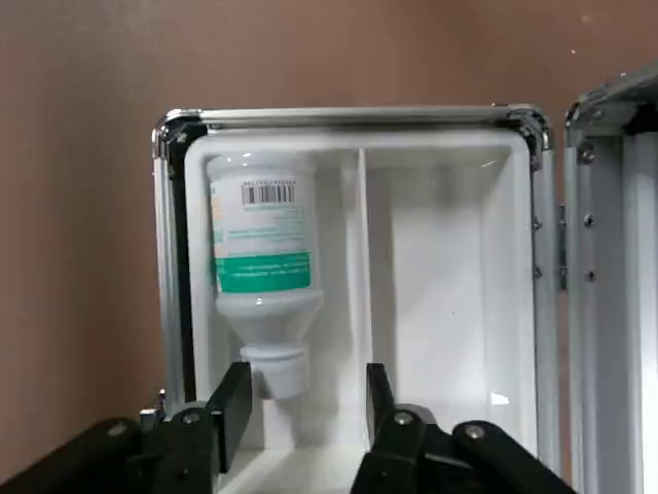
To point the jaws dead-on at the white hydrogen peroxide bottle seen at (263, 251), how much should they move horizontally and vertically in the gripper frame?
Options: left by 2 centimeters, then up by 5 centimeters | left by 2 centimeters, then down by 5 centimeters

left by 2 centimeters, then up by 5 centimeters

Compute the depth of the white hydrogen peroxide bottle seen at (263, 251) in camera coordinates.
Options: 10 centimeters | 15 centimeters

15 centimeters

